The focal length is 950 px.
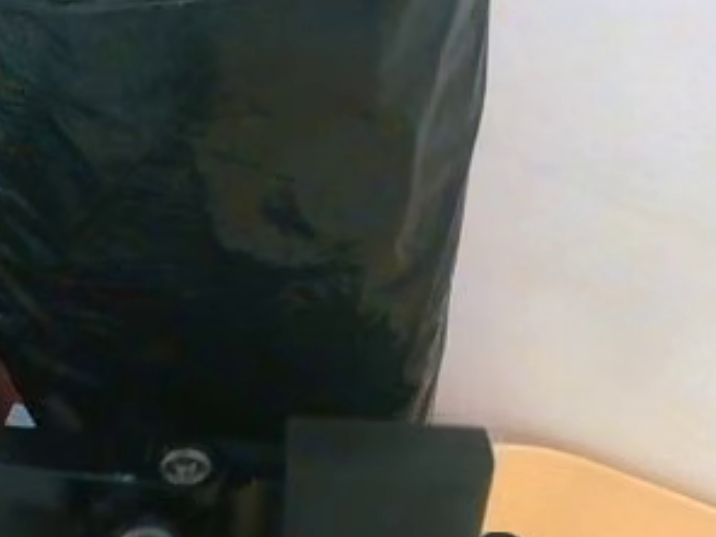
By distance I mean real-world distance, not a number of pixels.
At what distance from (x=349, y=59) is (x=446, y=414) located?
0.228 metres

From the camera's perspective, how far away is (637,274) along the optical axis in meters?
0.241

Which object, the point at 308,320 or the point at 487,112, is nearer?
the point at 308,320

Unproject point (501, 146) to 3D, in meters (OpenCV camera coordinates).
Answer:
(0.034, -0.029, 0.238)

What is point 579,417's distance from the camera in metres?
0.275

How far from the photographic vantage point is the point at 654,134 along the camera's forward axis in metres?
0.219

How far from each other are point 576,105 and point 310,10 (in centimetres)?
15.7

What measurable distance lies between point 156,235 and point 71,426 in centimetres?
2.8

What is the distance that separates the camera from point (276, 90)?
79 millimetres

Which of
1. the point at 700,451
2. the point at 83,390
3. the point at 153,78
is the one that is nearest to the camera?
the point at 153,78

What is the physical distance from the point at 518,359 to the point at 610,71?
8.9cm

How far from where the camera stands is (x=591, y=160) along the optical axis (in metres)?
0.230

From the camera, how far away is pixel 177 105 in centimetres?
7.8

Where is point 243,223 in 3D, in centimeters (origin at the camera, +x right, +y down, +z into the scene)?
(-1.0, -0.4, 8.6)

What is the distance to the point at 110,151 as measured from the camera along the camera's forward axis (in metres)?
0.081

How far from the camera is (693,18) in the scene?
201 millimetres

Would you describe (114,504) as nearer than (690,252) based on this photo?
Yes

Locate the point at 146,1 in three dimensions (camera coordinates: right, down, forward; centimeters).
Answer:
(-1.7, -2.1, 7.3)

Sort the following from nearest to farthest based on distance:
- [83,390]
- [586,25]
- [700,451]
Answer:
1. [83,390]
2. [586,25]
3. [700,451]

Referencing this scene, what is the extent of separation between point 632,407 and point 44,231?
0.683 feet

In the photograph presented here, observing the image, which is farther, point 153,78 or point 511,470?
point 511,470

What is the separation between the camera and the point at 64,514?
8.2cm
